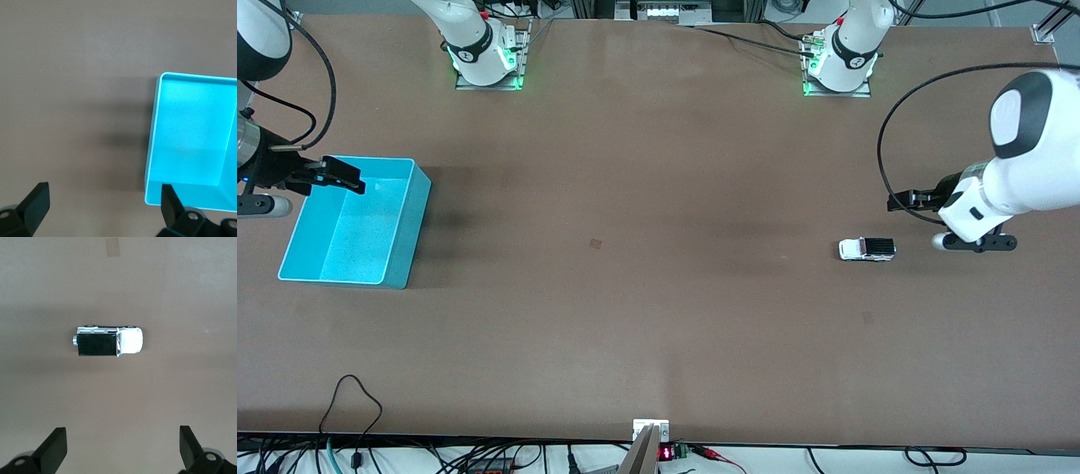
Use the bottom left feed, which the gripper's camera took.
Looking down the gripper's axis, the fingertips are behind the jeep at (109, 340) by 0.19 metres.
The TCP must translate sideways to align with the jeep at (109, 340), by 0.04 metres to the left.
